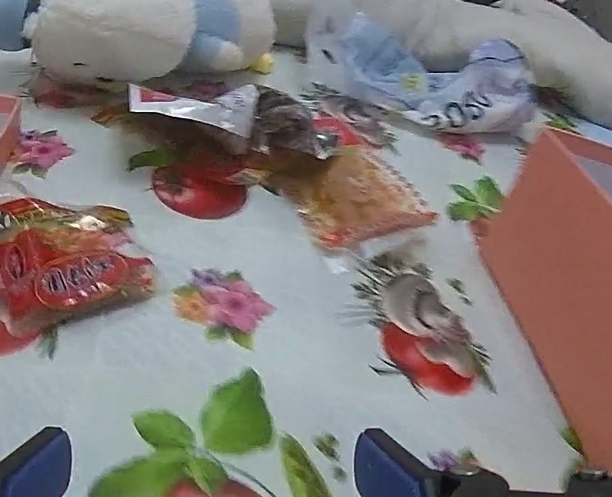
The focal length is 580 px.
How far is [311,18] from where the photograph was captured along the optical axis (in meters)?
0.568

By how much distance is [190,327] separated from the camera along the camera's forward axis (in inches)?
12.02

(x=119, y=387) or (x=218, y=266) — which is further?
(x=218, y=266)

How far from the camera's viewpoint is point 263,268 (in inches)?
14.10

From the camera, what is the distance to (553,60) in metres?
0.755

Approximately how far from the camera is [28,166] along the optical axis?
1.204 ft

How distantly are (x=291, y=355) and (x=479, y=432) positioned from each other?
4.67 inches

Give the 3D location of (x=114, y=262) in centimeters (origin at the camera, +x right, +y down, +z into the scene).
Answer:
(-10.4, 0.7, 30.6)

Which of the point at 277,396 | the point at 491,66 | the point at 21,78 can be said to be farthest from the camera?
the point at 491,66

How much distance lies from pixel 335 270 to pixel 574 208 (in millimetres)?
166

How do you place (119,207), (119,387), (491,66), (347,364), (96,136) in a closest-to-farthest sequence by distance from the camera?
(119,387), (347,364), (119,207), (96,136), (491,66)

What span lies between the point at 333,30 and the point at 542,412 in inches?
17.07

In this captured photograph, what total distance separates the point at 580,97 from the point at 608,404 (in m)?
0.619

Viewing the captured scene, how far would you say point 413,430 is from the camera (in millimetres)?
299

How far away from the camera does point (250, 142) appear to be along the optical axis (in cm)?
41.9

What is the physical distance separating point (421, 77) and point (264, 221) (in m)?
0.318

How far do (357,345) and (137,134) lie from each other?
0.764 ft

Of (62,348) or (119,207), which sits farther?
(119,207)

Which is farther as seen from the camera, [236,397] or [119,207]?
[119,207]

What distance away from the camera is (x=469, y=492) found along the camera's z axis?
0.091 meters

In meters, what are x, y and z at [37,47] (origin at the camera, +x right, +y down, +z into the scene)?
(-0.201, -0.162, 0.398)

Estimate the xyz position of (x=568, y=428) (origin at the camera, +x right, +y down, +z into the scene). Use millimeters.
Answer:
(173, 110, 335)

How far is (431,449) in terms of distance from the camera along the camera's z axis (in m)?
0.292
